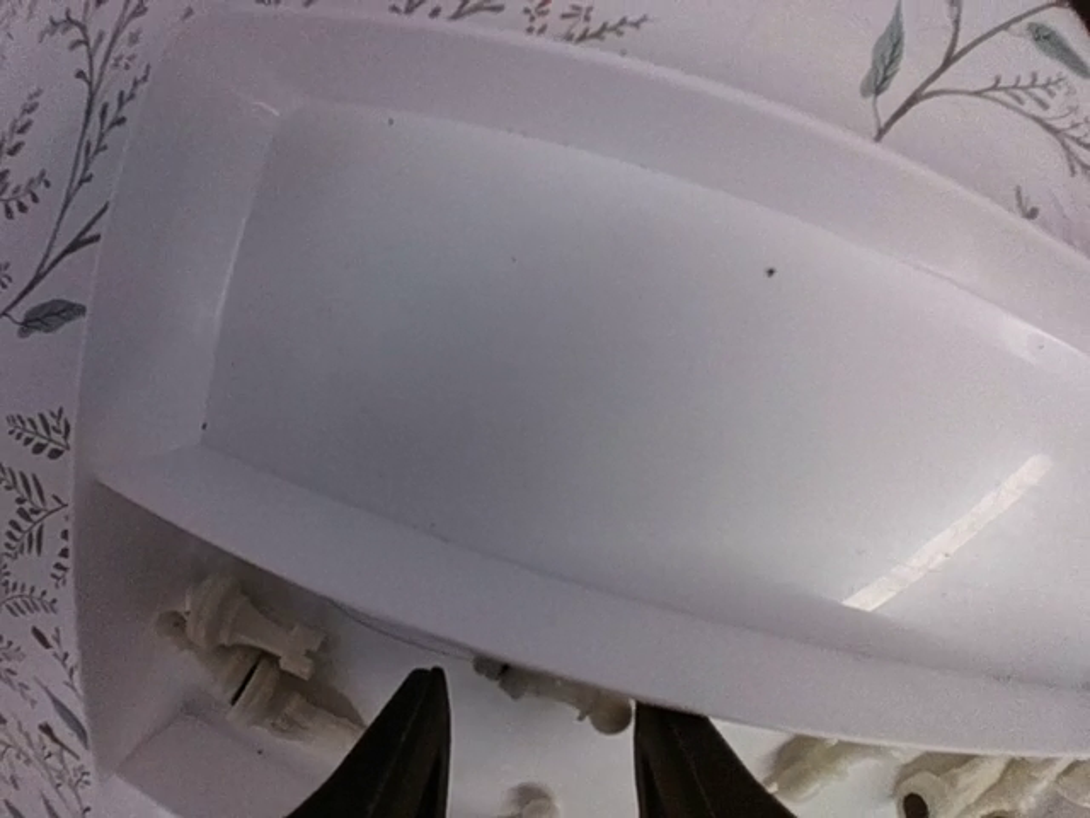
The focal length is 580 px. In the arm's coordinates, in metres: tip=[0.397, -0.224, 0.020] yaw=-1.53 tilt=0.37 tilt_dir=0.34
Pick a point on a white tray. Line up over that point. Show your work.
White tray: pixel (585, 365)
Spot straight below the gripper: (550, 656)
Offset right in the picture ≈ 0.006 m
Offset up in the picture ≈ 0.058 m
Picture right, in the arm's axes = (cos(yaw), sin(yaw)) = (cos(-1.53), sin(-1.53)) = (0.041, -0.999)
Picture up, in the arm's axes = (-sin(yaw), cos(yaw)) = (0.999, 0.041)
Move = offset right × picture right + offset up × picture up = 0.006 × (0.041, -0.999) + 0.058 × (0.999, 0.041) = (0.058, -0.004) m
Goal = tip + move = (0.397, -0.224) + (0.058, -0.004) = (0.455, -0.228) m
Length of the move = √(0.058² + (-0.004)²) = 0.058 m
Already lined up (within 0.02 m)? 0.058 ≥ 0.02, so no
